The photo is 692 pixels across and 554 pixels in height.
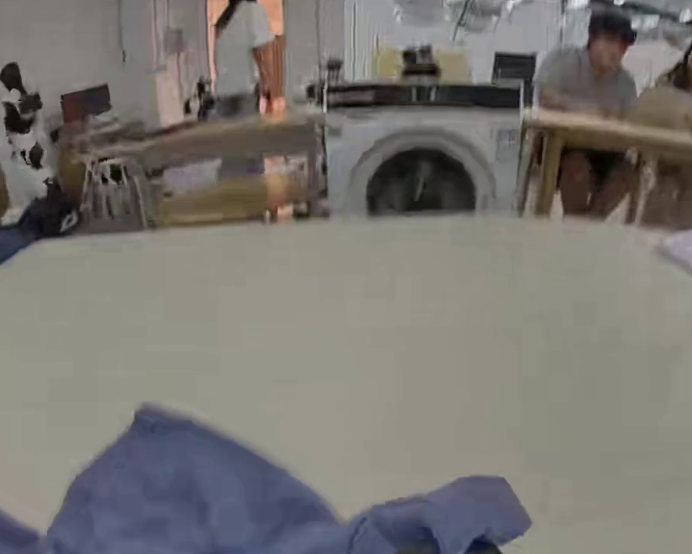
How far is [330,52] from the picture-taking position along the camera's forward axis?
224.55 inches

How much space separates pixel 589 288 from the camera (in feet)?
1.856

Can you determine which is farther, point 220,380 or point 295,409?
point 220,380

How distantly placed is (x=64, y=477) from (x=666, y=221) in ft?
7.827

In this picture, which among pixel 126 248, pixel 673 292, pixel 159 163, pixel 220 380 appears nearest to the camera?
pixel 220 380

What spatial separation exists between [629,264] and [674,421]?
1.308 ft

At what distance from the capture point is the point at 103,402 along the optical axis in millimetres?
434

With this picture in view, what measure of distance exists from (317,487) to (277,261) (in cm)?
47.7

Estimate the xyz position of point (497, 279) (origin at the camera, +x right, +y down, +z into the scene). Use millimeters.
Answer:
(215, 1, 609)

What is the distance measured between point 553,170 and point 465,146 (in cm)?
30.8

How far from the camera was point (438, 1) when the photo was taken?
265.97 inches

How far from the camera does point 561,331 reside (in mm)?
471

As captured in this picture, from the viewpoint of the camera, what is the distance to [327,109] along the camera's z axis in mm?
1296

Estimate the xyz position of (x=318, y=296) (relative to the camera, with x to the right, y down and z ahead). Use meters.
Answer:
(-0.037, 0.026, 0.604)

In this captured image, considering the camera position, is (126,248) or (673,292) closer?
(673,292)

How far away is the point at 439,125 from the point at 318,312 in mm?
894

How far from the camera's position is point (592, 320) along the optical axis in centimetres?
49.0

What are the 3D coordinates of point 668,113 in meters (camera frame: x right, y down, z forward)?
(1.212, -0.712, 1.380)

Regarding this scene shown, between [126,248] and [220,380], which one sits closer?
[220,380]

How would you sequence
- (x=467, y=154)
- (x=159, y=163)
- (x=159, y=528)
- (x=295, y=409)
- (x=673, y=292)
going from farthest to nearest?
(x=159, y=163) → (x=467, y=154) → (x=673, y=292) → (x=295, y=409) → (x=159, y=528)

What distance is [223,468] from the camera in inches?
12.45

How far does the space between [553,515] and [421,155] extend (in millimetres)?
1190

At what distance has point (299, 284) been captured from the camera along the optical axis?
0.652m
